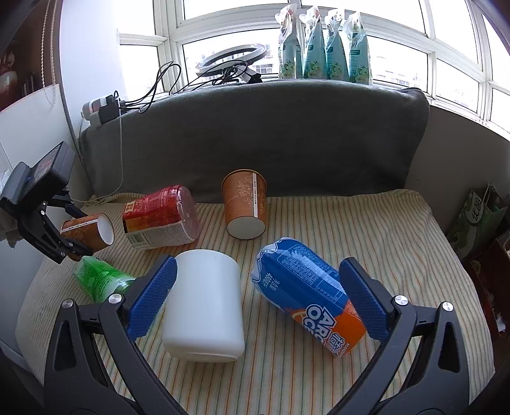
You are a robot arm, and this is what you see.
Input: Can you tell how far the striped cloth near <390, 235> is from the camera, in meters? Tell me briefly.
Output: In camera coordinates, the striped cloth near <390, 235> has a depth of 0.229 m.
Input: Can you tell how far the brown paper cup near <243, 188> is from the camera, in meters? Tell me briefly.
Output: In camera coordinates, the brown paper cup near <243, 188> has a depth of 0.266 m.
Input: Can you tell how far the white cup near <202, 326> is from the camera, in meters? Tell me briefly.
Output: In camera coordinates, the white cup near <202, 326> has a depth of 0.117 m.
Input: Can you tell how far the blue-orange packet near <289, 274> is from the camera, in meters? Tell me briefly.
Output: In camera coordinates, the blue-orange packet near <289, 274> has a depth of 0.153 m.
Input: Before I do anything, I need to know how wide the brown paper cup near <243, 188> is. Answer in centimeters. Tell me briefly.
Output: For the brown paper cup near <243, 188>, the width is 5.6 cm.
